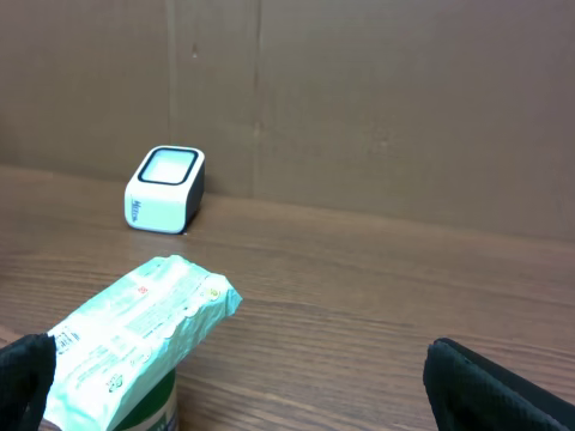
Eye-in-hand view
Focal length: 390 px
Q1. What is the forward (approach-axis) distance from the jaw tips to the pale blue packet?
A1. Approx. 0.089 m.

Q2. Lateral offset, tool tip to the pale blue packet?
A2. 0.055 m to the left, approximately.

